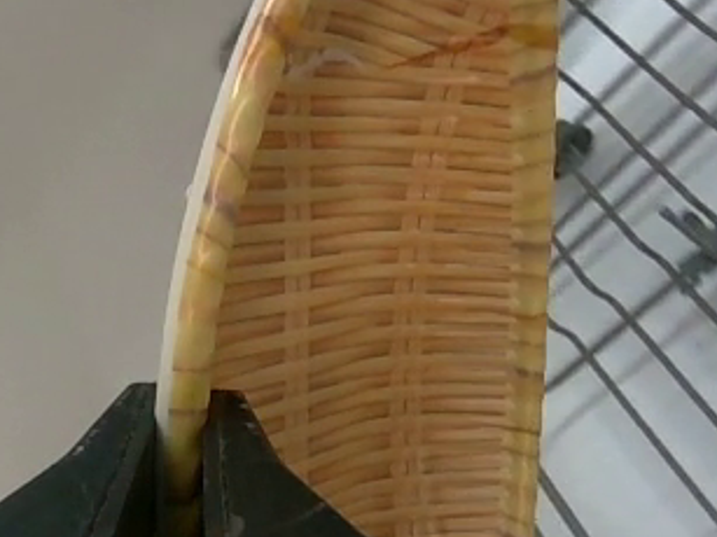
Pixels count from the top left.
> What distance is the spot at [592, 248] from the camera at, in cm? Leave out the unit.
51.0
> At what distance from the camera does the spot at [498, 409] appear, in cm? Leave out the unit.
19.6
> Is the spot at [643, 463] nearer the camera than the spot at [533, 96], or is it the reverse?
spot at [533, 96]
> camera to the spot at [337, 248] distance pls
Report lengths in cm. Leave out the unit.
16.2
